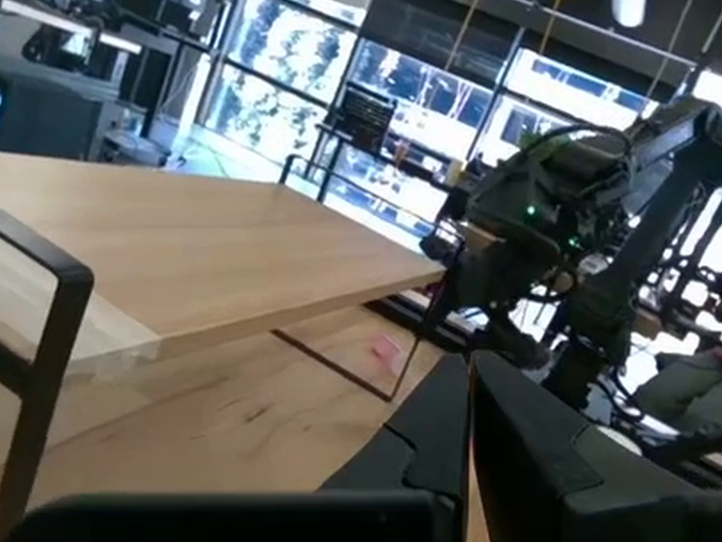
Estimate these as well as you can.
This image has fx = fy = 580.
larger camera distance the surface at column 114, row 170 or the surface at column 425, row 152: surface at column 425, row 152
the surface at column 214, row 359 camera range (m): 0.53
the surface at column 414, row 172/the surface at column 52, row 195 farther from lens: surface at column 414, row 172
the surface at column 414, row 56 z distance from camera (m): 4.11
